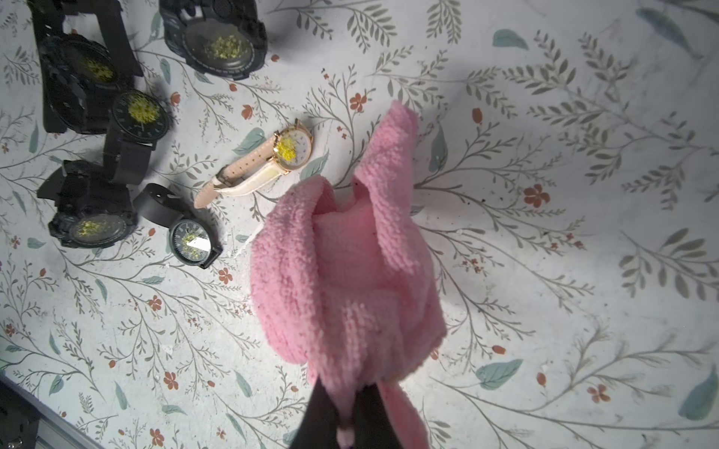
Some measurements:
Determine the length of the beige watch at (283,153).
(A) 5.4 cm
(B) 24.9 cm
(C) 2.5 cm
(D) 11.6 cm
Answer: (D) 11.6 cm
